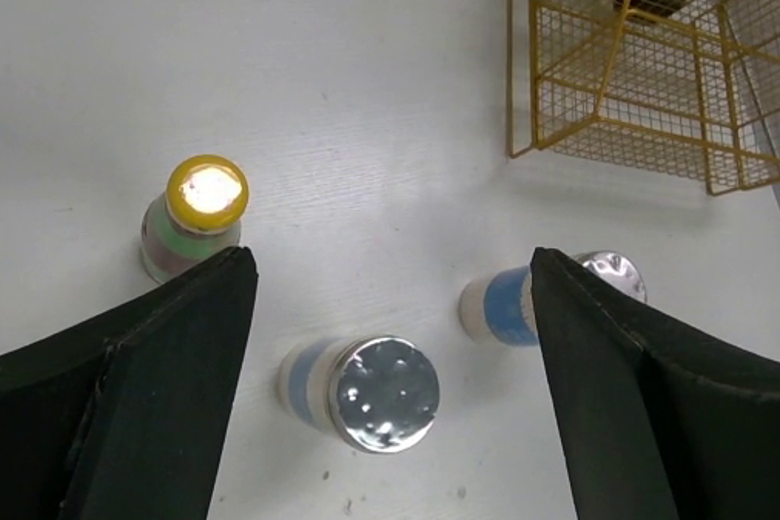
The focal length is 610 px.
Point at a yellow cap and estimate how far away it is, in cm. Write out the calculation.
Position in the image: (207, 192)
Opposite edges: (167, 192), (248, 192)
Apparent span = 248 - 167 = 81 px
Real span ~ 3.3 cm
Distance = focal length * real span / apparent span = 610 * 3.3 / 81 = 24.9 cm
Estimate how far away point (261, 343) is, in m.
0.43
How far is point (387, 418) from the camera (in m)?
0.30
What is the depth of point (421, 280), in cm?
48.7
